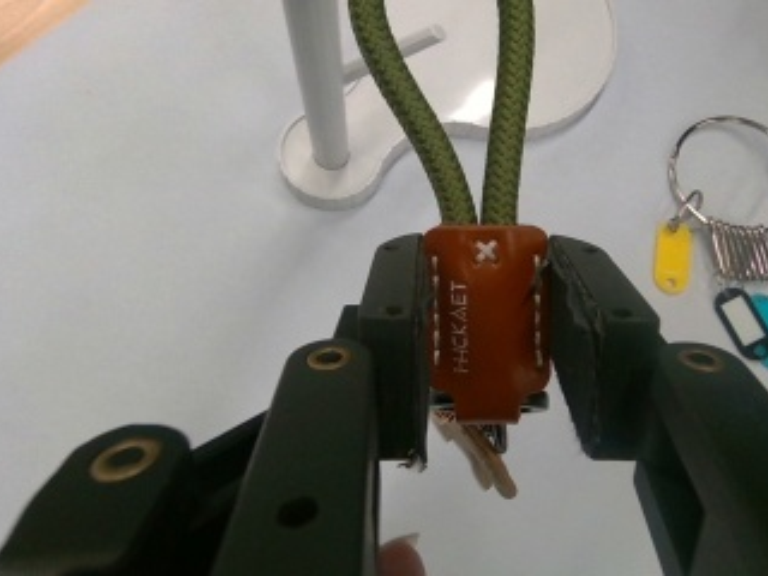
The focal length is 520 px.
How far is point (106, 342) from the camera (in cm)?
26.3
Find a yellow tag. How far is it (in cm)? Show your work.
Position in the image: (675, 241)
Endpoints: (672, 231), (672, 294)
Apparent size = 294 - 231 = 63 px
True size ≈ 4.0 cm
Distance from the camera = focal length × true size / apparent size = 520 × 4.0 / 63 = 33.0 cm
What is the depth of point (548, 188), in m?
0.33
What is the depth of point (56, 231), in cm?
27.1
